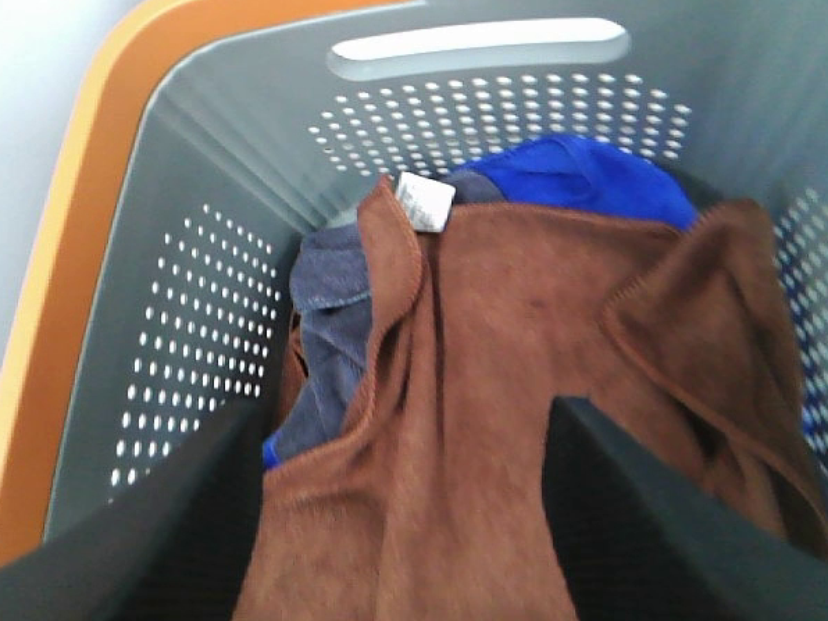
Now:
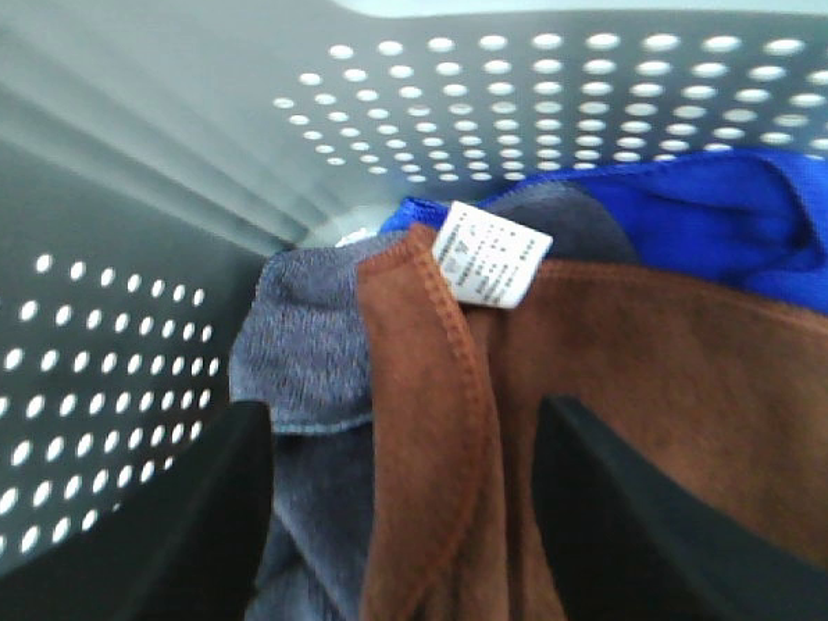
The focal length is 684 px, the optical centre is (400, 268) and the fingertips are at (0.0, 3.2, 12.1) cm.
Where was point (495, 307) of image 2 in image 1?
[431, 232]
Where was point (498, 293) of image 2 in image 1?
[431, 222]
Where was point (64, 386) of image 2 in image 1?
[212, 276]
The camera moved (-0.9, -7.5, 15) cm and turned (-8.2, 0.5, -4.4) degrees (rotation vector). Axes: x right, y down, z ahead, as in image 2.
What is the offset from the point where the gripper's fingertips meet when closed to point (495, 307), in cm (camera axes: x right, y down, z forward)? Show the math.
Match in image 1: (431, 232)
Lens distortion: small
With the camera's turn undone = (431, 232) rotated by (8.2, -0.5, 4.4) degrees = (432, 135)
Parallax in y = 135 - 307 = -172 px
Pixels from centre = 135 - 268 = -133 px
Depth = (focal length * move down - pixels from centre * move ahead) / parallax = (684 * (-7.5) - (-133) * 15) / (-172) = (-5130 - (-1995)) / (-172) = -3135 / (-172) = 18.2 cm
Right of the camera = (x - centre x) * depth / focal length = (495 - 400) * 18.2 / 684 = 2.5 cm
Down from the camera = (y - centre y) * depth / focal length = (307 - 268) * 18.2 / 684 = 1.0 cm
Offset = (right, down, depth) - fingertips = (2.5, 1.0, 18.2) - (0.0, 3.2, 12.1) = (2.5, -2.2, 6.1) cm
Between the fingers? no
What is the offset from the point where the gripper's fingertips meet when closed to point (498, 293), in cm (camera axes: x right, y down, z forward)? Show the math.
Match in image 1: (431, 222)
Lens distortion: small
With the camera's turn undone = (431, 222) rotated by (8.2, -0.5, 4.4) degrees = (433, 125)
Parallax in y = 125 - 293 = -168 px
Pixels from centre = 125 - 268 = -143 px
Depth = (focal length * move down - pixels from centre * move ahead) / parallax = (684 * (-7.5) - (-143) * 15) / (-168) = (-5130 - (-2145)) / (-168) = -2985 / (-168) = 17.8 cm
Right of the camera = (x - centre x) * depth / focal length = (498 - 400) * 17.8 / 684 = 2.6 cm
Down from the camera = (y - centre y) * depth / focal length = (293 - 268) * 17.8 / 684 = 0.7 cm
Offset = (right, down, depth) - fingertips = (2.6, 0.7, 17.8) - (0.0, 3.2, 12.1) = (2.6, -2.5, 5.7) cm
Between the fingers? no
